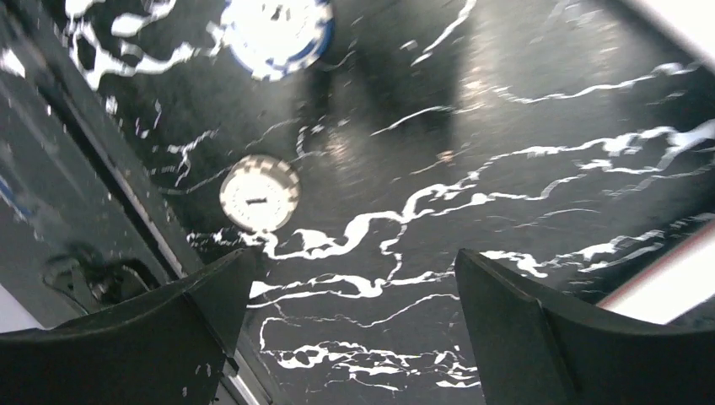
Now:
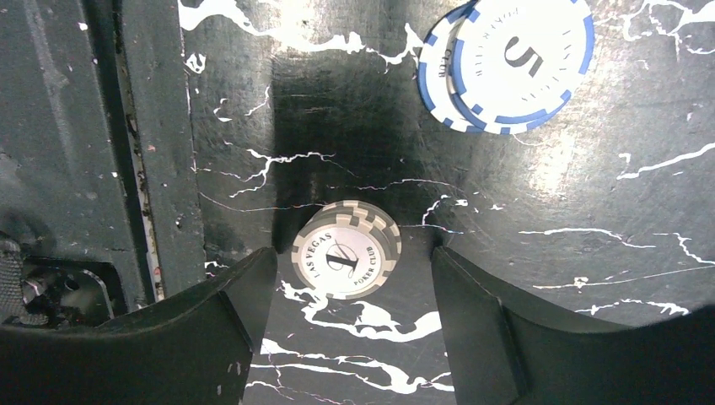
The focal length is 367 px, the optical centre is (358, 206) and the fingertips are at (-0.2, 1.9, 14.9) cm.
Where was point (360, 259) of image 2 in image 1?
[267, 195]
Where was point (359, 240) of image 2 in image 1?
[258, 182]
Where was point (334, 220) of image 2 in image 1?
[234, 174]
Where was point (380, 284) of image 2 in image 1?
[292, 209]
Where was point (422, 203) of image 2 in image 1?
[291, 140]
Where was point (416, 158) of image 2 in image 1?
[268, 109]
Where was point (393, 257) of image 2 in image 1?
[289, 186]
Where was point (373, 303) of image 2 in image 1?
[306, 228]
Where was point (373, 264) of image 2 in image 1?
[278, 196]
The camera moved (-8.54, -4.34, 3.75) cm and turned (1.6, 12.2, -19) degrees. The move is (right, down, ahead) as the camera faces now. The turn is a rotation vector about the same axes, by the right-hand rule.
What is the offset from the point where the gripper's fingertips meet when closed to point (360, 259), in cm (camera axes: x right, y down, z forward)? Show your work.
In image 1: (267, 195)
Lens distortion: small
Corrected for the turn = (267, 195) rotated by (-1.6, -12.2, 19) degrees = (188, 160)
Parallax in x = 188 − 360 = -172 px
Pixels from centre = 188 − 358 = -170 px
Depth = (focal length × move right − pixels from centre × move ahead) ÷ parallax = (367 × (-8.54) − (-170) × 3.75) ÷ (-172) = (-3134.18 − (-637.5)) ÷ (-172) = -2496.68 ÷ (-172) = 14.5 cm
Right of the camera = (x − centre x) × depth ÷ focal length = (360 − 358) × 14.5 ÷ 367 = 0.1 cm
Down from the camera = (y − centre y) × depth ÷ focal length = (259 − 206) × 14.5 ÷ 367 = 2.1 cm
Offset = (right, down, depth) − fingertips = (0.1, 2.1, 14.5) − (-0.2, 1.9, 14.9) = (0.3, 0.2, -0.4) cm
Between the fingers? yes
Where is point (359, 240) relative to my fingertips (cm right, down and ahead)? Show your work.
In image 1: (258, 182)
Lens distortion: small
Corrected for the turn = (258, 182) rotated by (-1.6, -12.2, 19) degrees = (183, 143)
Parallax in x = 183 − 359 = -176 px
Pixels from centre = 183 − 358 = -175 px
Depth = (focal length × move right − pixels from centre × move ahead) ÷ parallax = (367 × (-8.54) − (-175) × 3.75) ÷ (-176) = (-3134.18 − (-656.25)) ÷ (-176) = -2477.93 ÷ (-176) = 14.1 cm
Right of the camera = (x − centre x) × depth ÷ focal length = (359 − 358) × 14.1 ÷ 367 = 0.0 cm
Down from the camera = (y − centre y) × depth ÷ focal length = (240 − 206) × 14.1 ÷ 367 = 1.3 cm
Offset = (right, down, depth) − fingertips = (0.0, 1.3, 14.1) − (-0.2, 1.9, 14.9) = (0.2, -0.6, -0.8) cm
Between the fingers? maybe
